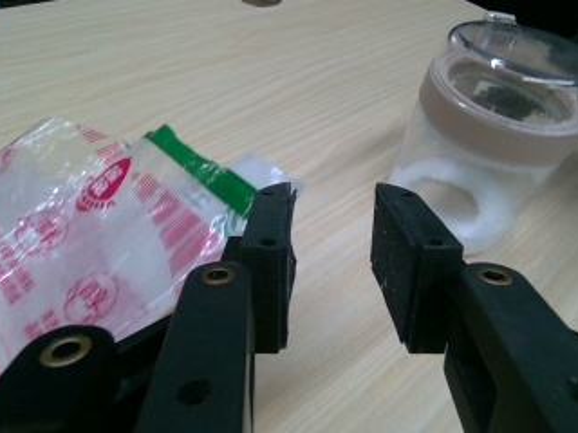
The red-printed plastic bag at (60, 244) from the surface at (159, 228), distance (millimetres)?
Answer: 43
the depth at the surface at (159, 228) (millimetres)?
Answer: 154
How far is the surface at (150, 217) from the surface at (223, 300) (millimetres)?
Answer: 99
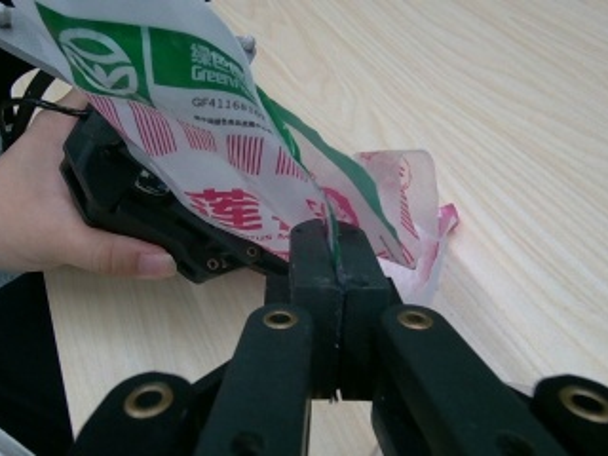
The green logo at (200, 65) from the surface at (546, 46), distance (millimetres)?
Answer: 342
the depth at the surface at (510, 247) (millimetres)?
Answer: 244
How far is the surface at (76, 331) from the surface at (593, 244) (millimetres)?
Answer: 304
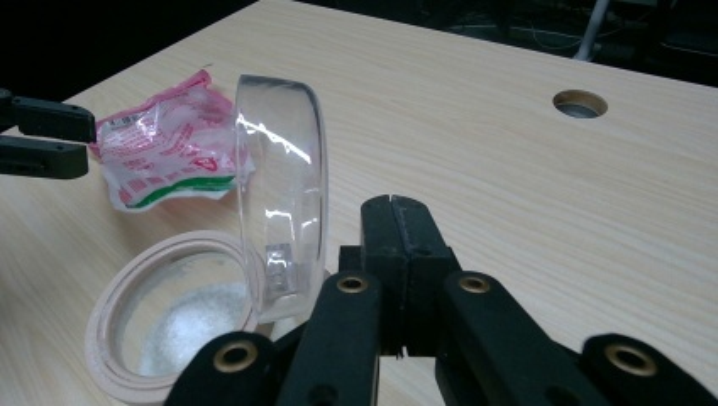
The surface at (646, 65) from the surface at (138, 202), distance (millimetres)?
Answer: 1106
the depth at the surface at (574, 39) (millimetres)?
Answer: 1599
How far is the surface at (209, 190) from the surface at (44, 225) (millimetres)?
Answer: 177
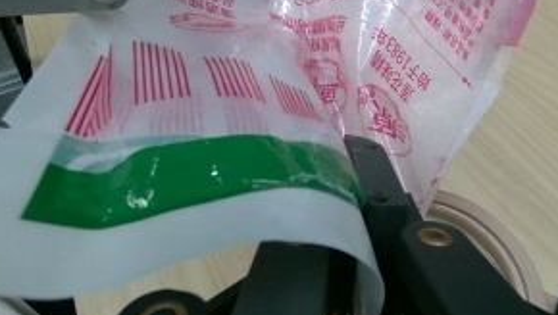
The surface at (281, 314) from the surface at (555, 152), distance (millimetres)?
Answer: 282
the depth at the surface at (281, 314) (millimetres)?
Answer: 56
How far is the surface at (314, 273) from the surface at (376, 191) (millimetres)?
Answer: 26
